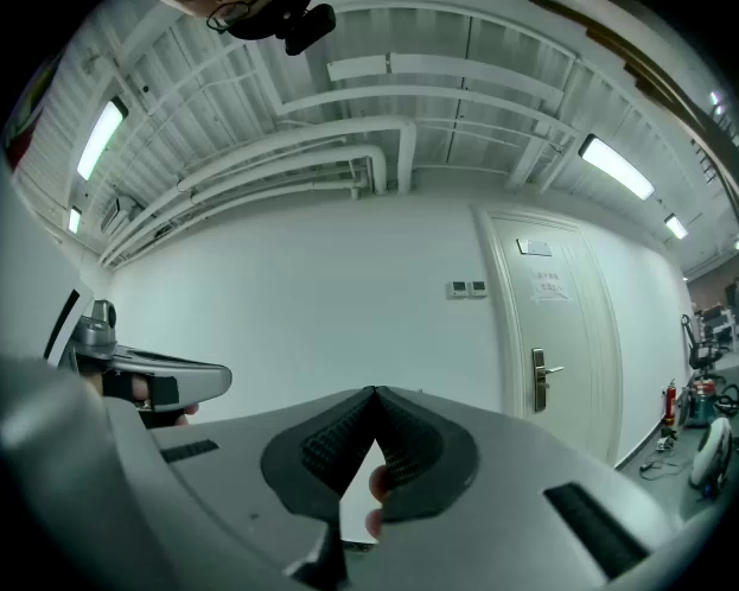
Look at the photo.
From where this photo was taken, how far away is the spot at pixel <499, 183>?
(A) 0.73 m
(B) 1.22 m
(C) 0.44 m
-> B
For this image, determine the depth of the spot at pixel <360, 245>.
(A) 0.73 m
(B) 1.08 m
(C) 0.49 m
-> B
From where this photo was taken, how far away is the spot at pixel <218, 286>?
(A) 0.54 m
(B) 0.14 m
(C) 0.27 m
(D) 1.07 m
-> D
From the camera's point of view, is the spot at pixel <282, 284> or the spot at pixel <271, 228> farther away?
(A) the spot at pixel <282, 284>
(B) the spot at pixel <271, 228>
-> B
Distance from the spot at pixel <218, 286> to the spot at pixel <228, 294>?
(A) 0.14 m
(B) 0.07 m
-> A
